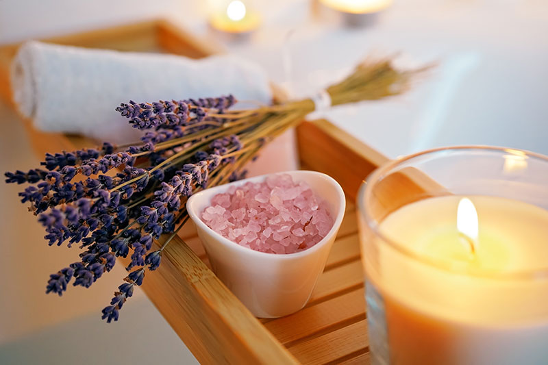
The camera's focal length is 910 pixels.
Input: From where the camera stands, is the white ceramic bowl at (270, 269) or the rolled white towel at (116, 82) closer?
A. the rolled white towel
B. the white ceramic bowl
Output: B.
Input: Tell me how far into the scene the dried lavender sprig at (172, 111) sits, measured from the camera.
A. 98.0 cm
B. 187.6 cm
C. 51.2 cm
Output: C.
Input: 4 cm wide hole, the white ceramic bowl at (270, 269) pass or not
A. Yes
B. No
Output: B.
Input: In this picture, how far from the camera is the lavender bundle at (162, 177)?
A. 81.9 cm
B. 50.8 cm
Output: B.
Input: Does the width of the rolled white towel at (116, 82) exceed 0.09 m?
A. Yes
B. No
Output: B.
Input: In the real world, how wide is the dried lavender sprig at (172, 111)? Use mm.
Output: 14 mm
